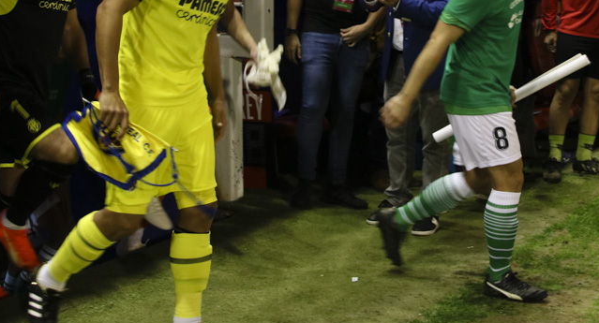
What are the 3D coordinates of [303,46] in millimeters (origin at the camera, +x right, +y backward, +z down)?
(25, -6222, -787)

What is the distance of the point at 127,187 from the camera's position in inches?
140

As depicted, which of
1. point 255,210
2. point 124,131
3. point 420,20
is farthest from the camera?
point 255,210

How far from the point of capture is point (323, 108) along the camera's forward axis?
20.5 ft

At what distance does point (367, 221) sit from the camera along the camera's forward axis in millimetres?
5987

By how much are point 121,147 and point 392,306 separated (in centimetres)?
168

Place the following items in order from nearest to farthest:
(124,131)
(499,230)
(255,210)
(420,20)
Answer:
(124,131)
(499,230)
(420,20)
(255,210)

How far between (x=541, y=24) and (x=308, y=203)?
3.23 meters

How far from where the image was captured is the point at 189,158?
12.1 feet

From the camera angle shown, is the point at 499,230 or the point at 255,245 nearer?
the point at 499,230

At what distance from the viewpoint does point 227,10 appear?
4123 mm

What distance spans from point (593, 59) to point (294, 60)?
2.44 m

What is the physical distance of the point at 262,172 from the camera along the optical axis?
6947 mm

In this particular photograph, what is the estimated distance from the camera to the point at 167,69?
11.8 feet

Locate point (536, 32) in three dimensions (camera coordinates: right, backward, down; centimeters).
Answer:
(217, -826, -118)

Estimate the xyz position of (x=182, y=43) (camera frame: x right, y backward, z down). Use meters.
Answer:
(-0.46, -3.63, -0.47)

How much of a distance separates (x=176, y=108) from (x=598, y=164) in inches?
183

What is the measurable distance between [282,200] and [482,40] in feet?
8.58

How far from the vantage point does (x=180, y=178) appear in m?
3.67

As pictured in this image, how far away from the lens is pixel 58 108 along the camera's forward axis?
5.10 metres

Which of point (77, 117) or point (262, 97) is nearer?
point (77, 117)

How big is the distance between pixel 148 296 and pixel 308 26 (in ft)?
7.71

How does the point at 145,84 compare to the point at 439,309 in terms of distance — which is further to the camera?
the point at 439,309
